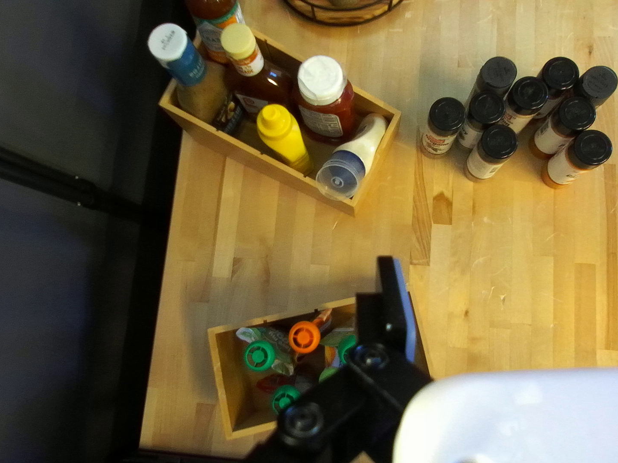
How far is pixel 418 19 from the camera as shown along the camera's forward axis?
68.9cm

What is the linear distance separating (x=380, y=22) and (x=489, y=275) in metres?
0.416

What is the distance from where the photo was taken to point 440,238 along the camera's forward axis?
0.627m

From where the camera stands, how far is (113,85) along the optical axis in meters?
0.802

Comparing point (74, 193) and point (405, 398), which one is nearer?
point (405, 398)

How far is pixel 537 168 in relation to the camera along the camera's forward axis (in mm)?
626

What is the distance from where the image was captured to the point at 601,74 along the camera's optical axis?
0.528m

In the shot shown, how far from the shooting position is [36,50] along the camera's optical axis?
0.643 metres

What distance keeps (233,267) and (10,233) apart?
0.929 ft

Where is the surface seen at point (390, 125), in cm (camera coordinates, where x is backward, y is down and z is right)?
(-59.6, -14.1, 10.8)

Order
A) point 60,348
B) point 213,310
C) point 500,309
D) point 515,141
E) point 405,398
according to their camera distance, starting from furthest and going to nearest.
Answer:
1. point 60,348
2. point 213,310
3. point 500,309
4. point 515,141
5. point 405,398

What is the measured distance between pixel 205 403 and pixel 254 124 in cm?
40.4

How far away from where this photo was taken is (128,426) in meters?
0.810

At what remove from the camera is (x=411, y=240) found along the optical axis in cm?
63.2

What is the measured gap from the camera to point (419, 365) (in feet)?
1.834

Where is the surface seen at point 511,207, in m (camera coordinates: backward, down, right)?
(-0.622, -0.034, 0.286)

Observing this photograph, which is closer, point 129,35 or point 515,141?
point 515,141

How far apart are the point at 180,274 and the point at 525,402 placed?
0.636 m

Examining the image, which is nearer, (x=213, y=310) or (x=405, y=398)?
(x=405, y=398)

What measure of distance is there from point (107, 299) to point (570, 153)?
747 mm

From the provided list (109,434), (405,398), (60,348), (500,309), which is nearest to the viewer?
(405,398)

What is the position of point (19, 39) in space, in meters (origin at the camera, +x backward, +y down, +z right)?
(-0.615, -0.248, -0.372)

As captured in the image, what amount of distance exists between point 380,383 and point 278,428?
24mm
